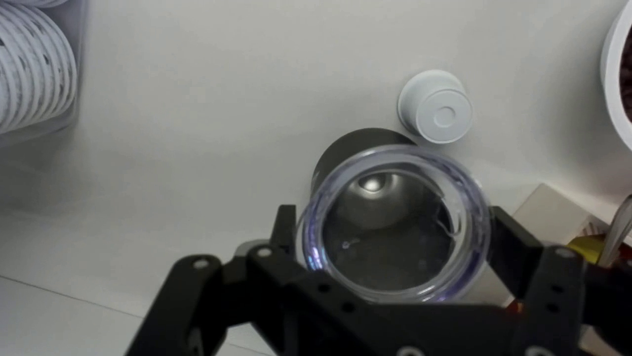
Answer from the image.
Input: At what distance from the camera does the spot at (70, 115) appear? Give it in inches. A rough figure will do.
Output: 12
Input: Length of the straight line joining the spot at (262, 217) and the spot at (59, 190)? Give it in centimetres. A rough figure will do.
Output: 19
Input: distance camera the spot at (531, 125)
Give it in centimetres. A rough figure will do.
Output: 28
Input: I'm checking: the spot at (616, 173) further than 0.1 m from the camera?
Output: yes
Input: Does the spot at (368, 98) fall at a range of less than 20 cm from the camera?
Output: no
